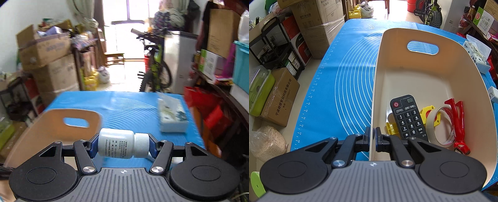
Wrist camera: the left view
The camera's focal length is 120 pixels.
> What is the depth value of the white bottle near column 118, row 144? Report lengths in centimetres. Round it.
Approximately 11 centimetres.
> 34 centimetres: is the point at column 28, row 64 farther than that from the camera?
yes
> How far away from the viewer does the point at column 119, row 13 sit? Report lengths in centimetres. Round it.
The camera is 223 centimetres from the point at column 119, row 13.
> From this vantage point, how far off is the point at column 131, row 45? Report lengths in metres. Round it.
2.80 metres.
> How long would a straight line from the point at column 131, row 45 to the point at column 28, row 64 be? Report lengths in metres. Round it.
roughly 2.71 metres
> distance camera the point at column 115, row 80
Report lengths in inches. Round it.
The point at column 115, row 80 sits about 76 inches away.
